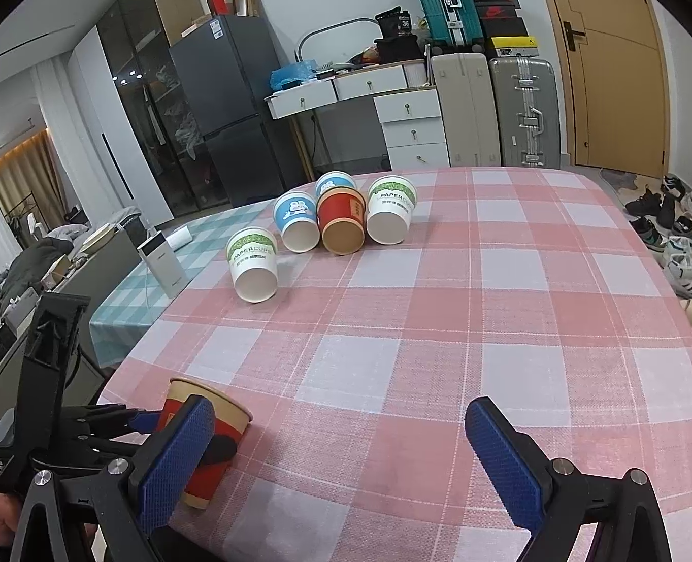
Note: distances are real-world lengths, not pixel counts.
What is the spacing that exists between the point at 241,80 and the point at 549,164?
1.862 meters

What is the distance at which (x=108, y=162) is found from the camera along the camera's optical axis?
231.7 cm

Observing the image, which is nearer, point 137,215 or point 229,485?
point 229,485

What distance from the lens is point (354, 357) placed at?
0.269m

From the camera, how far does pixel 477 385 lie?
213mm

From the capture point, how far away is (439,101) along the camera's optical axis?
1425mm

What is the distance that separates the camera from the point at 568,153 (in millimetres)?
1687

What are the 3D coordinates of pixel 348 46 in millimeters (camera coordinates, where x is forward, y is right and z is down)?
(1673, 30, -1596)

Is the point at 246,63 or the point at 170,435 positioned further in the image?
the point at 246,63

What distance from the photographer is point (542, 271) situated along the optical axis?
29.4 cm

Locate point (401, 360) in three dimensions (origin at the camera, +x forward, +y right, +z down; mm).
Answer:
(252, 47, 66)

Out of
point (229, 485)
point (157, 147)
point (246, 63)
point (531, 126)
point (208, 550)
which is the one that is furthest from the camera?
point (157, 147)

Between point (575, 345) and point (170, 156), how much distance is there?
2832 mm

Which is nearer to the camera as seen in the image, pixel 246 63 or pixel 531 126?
pixel 531 126

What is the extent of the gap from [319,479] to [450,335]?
0.530ft

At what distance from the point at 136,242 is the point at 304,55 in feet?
5.466

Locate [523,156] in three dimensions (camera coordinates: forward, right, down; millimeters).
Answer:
(1415, 966, -708)

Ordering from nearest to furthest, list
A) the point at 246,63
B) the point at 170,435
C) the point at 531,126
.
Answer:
the point at 170,435 < the point at 531,126 < the point at 246,63

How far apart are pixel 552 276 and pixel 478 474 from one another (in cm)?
22.7

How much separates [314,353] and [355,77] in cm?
168.7

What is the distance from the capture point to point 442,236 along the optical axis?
0.396m

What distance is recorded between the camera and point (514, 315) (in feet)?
0.846

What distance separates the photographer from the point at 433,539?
0.430 ft
